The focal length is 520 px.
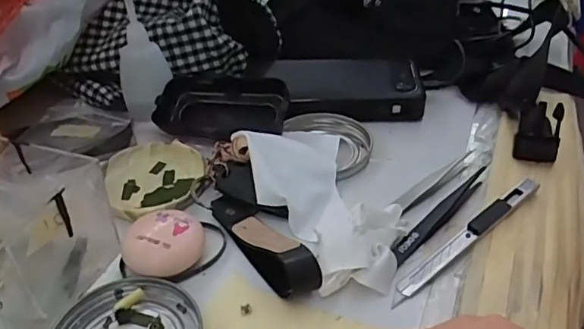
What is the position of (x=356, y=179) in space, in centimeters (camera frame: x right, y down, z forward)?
(4.8, 1.1, 38.6)

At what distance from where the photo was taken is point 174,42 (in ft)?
1.454

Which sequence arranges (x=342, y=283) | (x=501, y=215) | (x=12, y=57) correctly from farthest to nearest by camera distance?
(x=12, y=57) > (x=501, y=215) > (x=342, y=283)

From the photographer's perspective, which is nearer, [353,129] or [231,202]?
[231,202]

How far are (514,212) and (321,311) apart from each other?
0.471ft

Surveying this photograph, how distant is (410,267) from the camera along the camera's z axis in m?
0.311

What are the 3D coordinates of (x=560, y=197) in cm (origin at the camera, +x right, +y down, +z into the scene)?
(18.2, 2.2, 35.2)

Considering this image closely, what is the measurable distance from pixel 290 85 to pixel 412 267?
199 millimetres

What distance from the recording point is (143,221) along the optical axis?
0.320 m

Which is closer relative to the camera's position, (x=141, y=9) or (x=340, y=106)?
(x=340, y=106)

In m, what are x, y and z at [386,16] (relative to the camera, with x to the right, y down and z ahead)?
(0.095, -0.149, 0.522)

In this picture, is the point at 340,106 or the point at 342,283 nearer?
the point at 342,283

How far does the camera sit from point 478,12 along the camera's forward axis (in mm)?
573

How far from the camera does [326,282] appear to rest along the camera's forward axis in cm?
29.2

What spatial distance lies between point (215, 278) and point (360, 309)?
3.48 inches

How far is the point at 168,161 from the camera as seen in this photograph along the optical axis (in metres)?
0.406

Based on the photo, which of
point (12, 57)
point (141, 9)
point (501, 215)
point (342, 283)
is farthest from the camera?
point (141, 9)

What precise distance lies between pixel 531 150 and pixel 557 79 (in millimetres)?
119

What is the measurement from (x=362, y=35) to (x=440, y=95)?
0.123 metres

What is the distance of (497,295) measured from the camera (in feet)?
0.958

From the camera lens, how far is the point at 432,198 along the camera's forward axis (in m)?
0.367

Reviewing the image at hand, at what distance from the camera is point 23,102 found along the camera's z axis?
46.9 cm

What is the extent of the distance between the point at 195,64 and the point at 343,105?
0.443 feet
